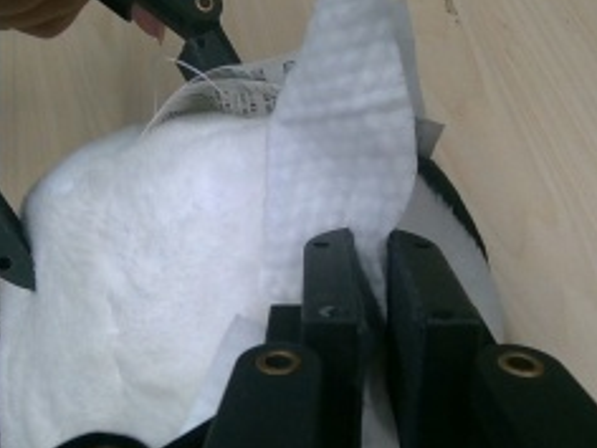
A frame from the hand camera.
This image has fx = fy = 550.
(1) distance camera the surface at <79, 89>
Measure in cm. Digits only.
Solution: 31.0
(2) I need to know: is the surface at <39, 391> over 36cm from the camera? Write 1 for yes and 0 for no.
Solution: 0
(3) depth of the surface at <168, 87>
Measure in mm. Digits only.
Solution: 302
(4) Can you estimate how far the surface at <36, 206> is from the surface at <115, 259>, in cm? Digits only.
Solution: 2.9
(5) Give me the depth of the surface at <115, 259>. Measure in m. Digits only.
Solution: 0.131
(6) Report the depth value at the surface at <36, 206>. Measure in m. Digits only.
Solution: 0.142
